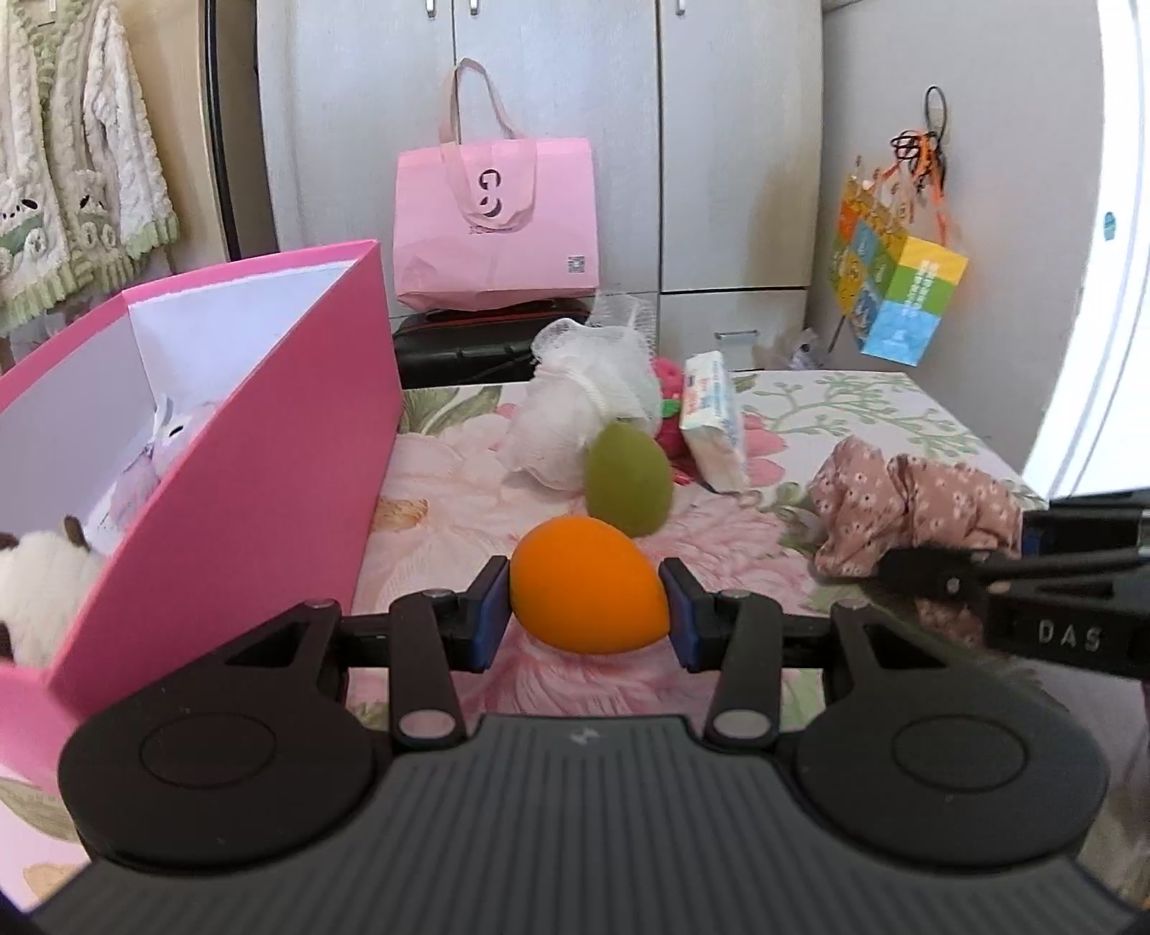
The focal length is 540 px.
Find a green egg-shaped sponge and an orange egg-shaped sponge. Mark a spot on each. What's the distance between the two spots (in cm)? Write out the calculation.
Green egg-shaped sponge: pixel (629, 479), depth ≈ 22.6 cm
Orange egg-shaped sponge: pixel (586, 587), depth ≈ 12.9 cm
Gap across the image ≈ 2.8 cm
Depth gap = 22.6 − 12.9 = 9.7 cm
Straight-line distance = √(gap across the image² + depth gap²) = √(2.8² + 9.7²) = 10.1 cm
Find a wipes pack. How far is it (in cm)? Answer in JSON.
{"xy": [716, 418], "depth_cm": 24.2}
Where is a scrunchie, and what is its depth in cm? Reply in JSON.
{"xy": [913, 504], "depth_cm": 17.9}
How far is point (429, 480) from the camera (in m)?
0.27
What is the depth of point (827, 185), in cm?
92.7
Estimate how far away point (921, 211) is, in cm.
61.1
